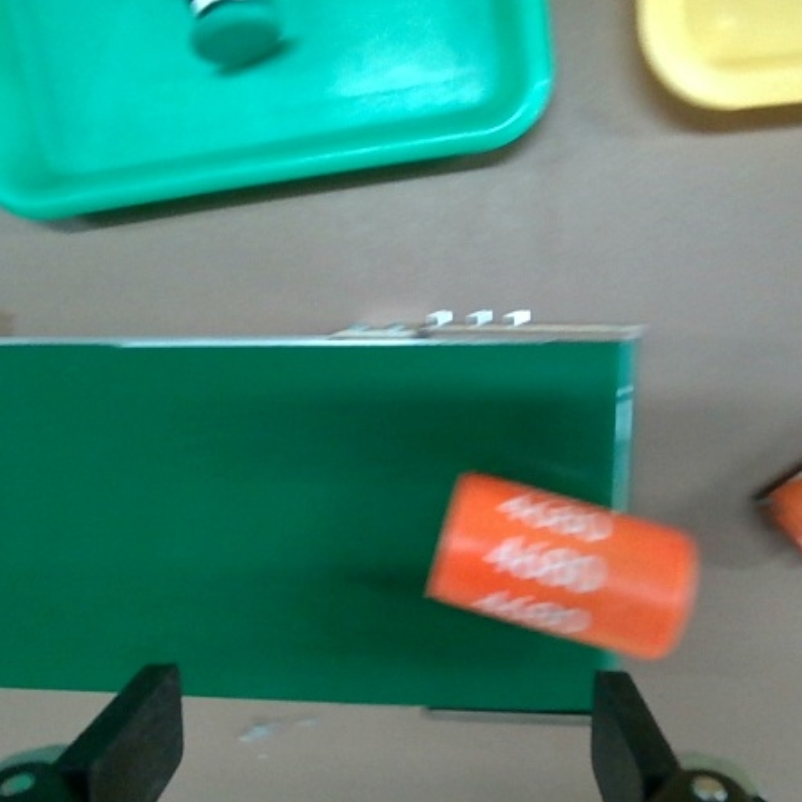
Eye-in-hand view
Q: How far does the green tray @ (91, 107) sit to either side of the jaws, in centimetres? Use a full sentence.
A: The left-right offset of the green tray @ (91, 107) with respect to the end effector is 14.6 centimeters left.
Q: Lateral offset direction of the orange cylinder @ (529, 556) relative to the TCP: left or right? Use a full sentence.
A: To center on the orange cylinder @ (529, 556), the arm must translate right.
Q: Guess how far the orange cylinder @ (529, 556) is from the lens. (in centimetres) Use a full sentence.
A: The estimated depth of the orange cylinder @ (529, 556) from the camera is 20.5 centimeters.
